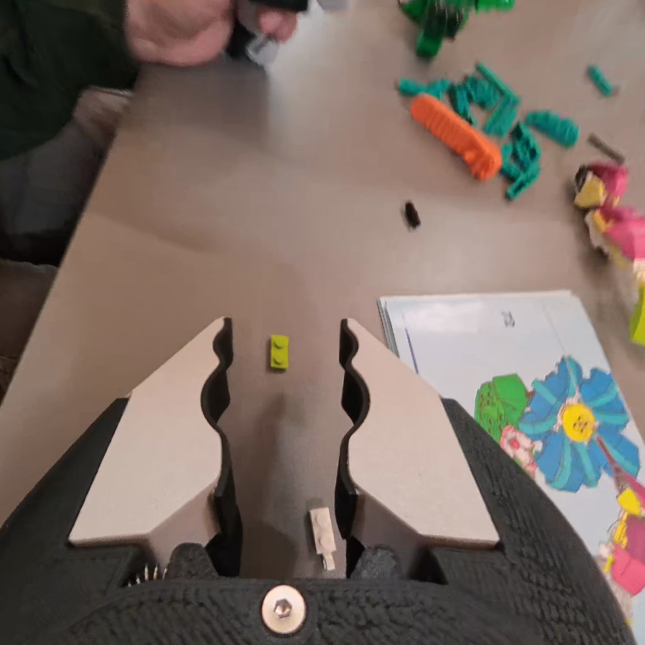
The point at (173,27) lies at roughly 20.7 centimetres from the camera.
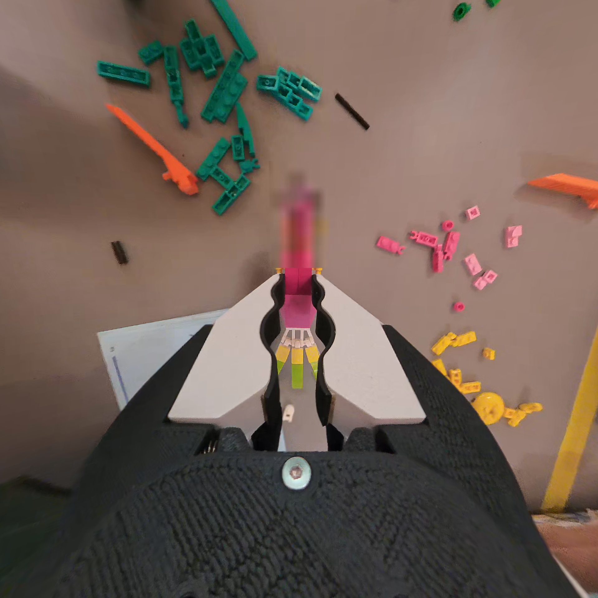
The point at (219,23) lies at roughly 16.8 centimetres from the camera.
